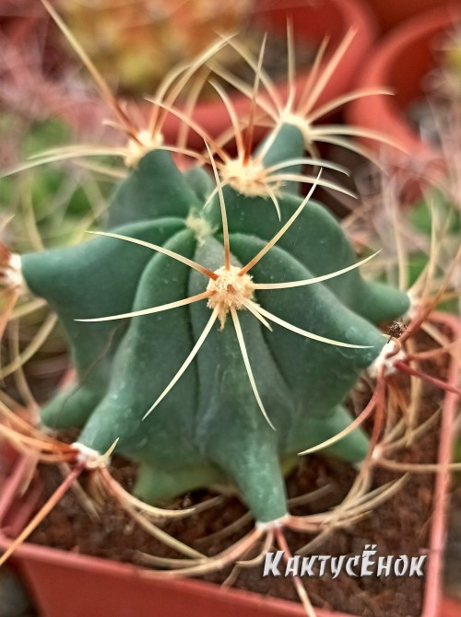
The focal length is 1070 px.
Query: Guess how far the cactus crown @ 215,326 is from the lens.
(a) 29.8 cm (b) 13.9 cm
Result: (b)
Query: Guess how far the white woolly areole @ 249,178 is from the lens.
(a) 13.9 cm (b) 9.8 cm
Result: (a)
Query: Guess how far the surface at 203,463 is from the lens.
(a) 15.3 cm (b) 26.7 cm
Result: (a)
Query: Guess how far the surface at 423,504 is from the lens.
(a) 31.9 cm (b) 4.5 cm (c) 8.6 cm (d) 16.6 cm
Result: (d)
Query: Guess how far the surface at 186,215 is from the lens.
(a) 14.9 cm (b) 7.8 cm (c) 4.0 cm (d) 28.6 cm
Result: (a)
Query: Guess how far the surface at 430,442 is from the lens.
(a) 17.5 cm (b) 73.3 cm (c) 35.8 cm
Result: (a)
